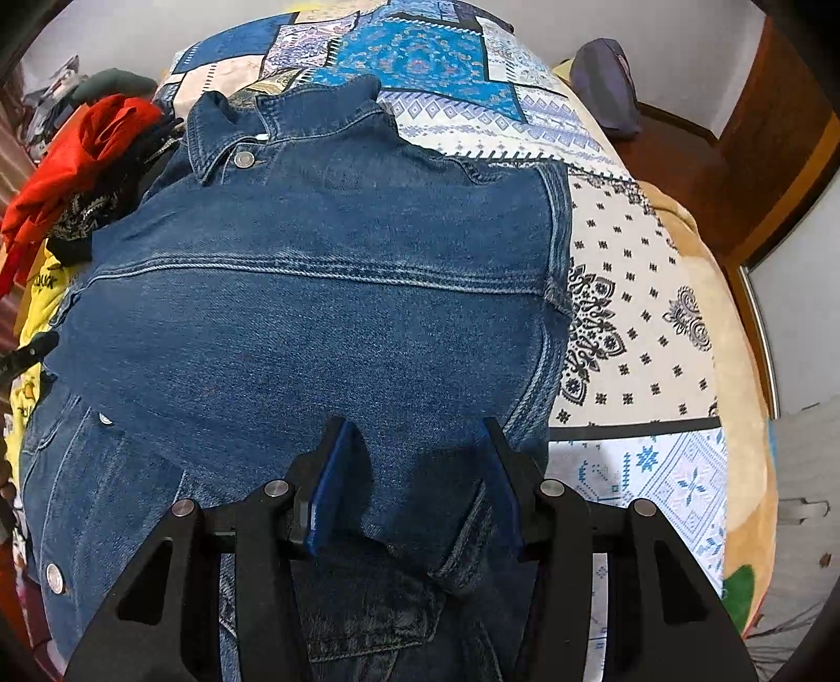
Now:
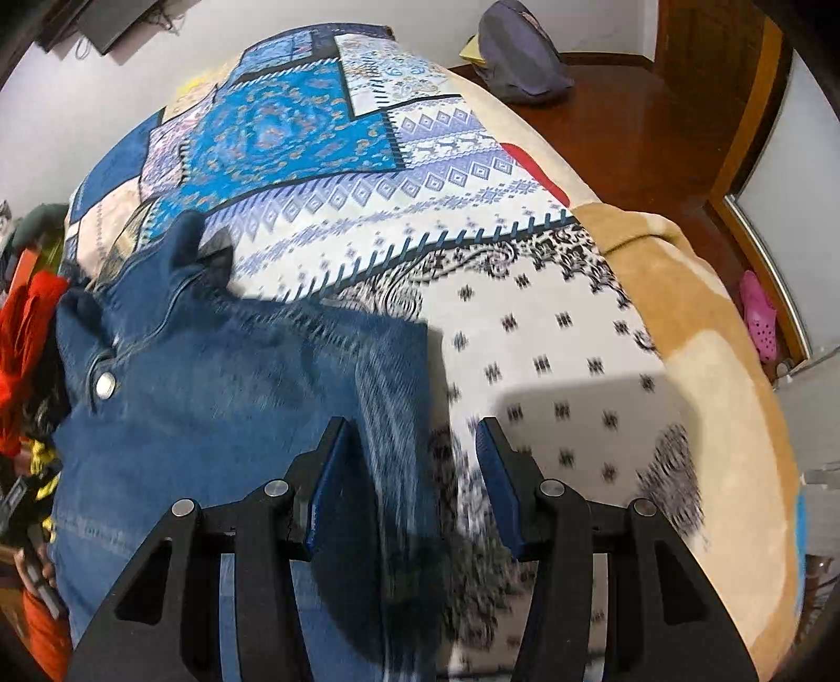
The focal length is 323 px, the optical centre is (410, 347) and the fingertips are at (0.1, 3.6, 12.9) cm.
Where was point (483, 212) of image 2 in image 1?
[582, 161]
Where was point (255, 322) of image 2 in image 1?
[425, 155]
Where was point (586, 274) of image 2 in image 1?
[642, 206]
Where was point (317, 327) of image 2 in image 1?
[475, 173]
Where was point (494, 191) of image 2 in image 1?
[588, 155]
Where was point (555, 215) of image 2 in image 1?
[625, 178]
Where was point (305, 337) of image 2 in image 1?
[467, 174]
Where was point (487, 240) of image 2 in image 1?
[586, 173]
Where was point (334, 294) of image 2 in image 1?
[485, 163]
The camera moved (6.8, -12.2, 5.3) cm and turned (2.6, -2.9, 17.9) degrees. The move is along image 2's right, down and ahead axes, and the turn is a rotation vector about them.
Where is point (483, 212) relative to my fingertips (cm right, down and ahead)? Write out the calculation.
Same point in image 1: (582, 161)
Lens distortion: too large to triangulate
Estimated depth ≈ 17.8 cm
Right of the camera ≈ 4.4 cm
Down from the camera ≈ -8.1 cm
Offset = (right, down, depth) - fingertips = (4.4, -8.1, 17.8) - (0.1, 3.6, 12.9) = (4.3, -11.7, 4.9) cm
If I closed now, would that point be between the fingertips? no
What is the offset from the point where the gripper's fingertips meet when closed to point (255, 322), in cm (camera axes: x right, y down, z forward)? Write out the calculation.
Same point in image 1: (425, 155)
Lens distortion: too large to triangulate
Estimated depth ≈ 16.7 cm
Right of the camera ≈ -8.7 cm
Down from the camera ≈ -1.4 cm
Offset = (right, down, depth) - fingertips = (-8.7, -1.4, 16.7) - (0.1, 3.6, 12.9) = (-8.8, -5.0, 3.8) cm
If I closed now, would that point be between the fingertips? no
